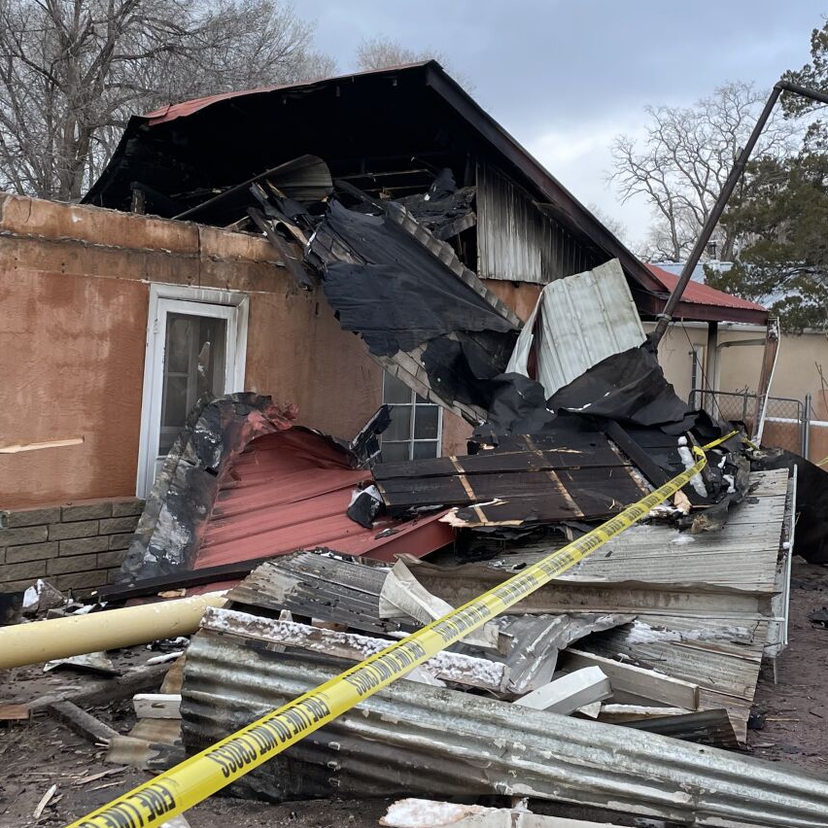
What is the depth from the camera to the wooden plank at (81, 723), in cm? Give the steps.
Edge pixels: (50, 702), (111, 742)
Physical size across the line of sight ≈ 33.0 cm
Size in the image = √((111 − 50)² + (742 − 702)²) = 73 px
Focal length ≈ 1060 px
Depth = focal length × physical size / size in the image = 1060 × 33.0 / 73 = 479.2 cm
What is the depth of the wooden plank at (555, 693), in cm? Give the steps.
Edge pixels: (516, 706), (604, 673)
Physical size across the line of sight ≈ 36.2 cm
Size in the image = √((604 − 516)² + (706 − 673)²) = 94 px
Depth = focal length × physical size / size in the image = 1060 × 36.2 / 94 = 408.2 cm
